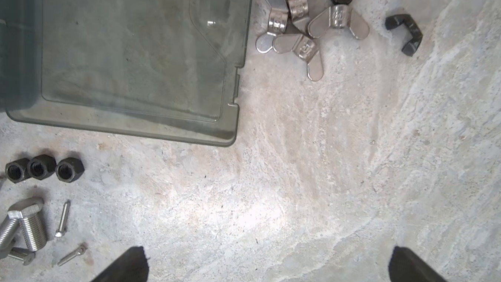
- Would the black nut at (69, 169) be to the left of the fingers in this picture?
- yes
- Left or right: which lateral move takes the gripper toward the thin screw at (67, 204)?
- left
